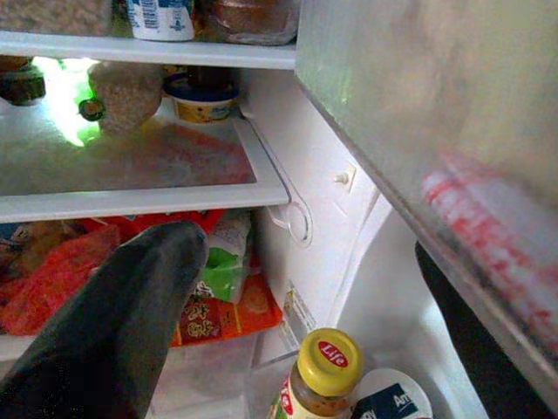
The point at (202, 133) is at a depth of 516 mm.
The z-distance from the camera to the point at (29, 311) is 443 mm.
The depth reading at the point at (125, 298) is 62 mm.
